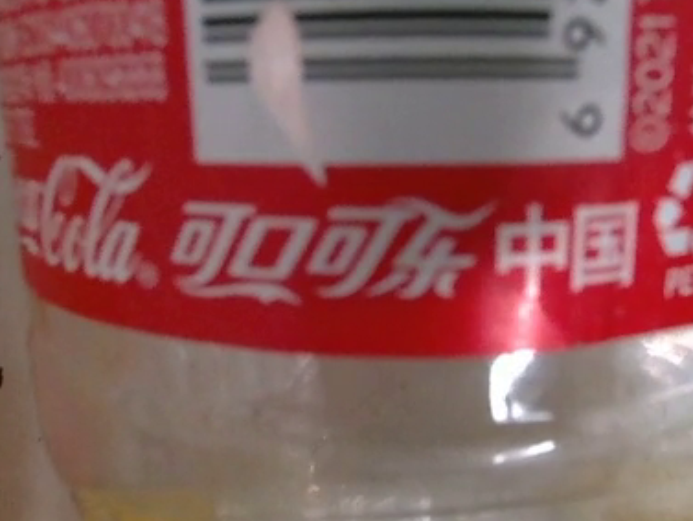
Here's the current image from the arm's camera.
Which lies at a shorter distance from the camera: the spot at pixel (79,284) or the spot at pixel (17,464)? the spot at pixel (79,284)
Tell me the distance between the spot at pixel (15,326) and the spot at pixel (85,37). about 57 mm
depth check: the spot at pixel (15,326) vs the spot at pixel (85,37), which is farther the spot at pixel (15,326)
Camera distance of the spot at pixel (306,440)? about 56 mm
